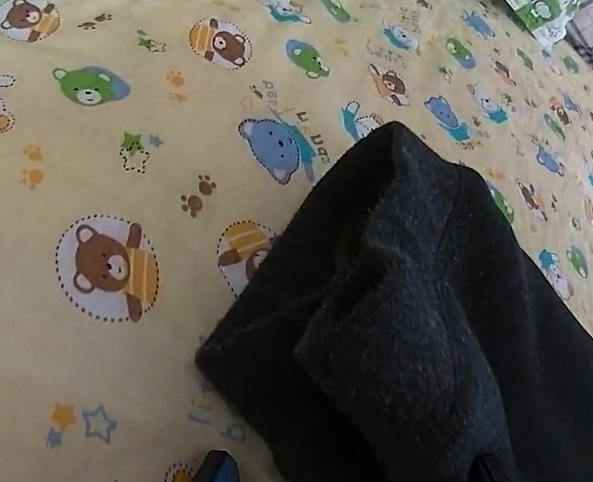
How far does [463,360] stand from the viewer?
10.8 cm

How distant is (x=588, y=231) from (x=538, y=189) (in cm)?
6.8

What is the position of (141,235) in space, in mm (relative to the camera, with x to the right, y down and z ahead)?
(-47, -3, 136)

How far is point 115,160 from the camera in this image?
0.476 ft

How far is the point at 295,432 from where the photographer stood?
0.118m

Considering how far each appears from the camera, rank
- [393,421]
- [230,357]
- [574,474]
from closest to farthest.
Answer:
[393,421] < [230,357] < [574,474]

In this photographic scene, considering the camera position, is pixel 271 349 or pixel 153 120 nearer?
pixel 271 349

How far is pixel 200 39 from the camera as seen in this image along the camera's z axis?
0.200 meters

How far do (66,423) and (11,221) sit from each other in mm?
59

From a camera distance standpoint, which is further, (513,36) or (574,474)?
(513,36)

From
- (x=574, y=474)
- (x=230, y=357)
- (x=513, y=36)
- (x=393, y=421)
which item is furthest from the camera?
(x=513, y=36)

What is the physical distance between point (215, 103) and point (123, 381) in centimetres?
11.7

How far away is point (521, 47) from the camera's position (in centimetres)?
41.9

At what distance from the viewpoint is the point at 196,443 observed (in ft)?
0.367

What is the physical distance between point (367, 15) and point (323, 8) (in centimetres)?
4.1

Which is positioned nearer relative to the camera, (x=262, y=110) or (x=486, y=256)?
(x=486, y=256)

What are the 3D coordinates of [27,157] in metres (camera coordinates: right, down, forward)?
(-0.084, -0.030, 0.128)

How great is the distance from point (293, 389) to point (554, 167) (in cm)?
30.8

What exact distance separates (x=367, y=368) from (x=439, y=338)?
2.1 centimetres

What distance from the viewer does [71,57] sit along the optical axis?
0.520ft

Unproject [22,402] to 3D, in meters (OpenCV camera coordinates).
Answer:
(-0.068, 0.035, 0.095)

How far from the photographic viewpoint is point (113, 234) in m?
0.131

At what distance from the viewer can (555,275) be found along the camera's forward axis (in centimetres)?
25.9
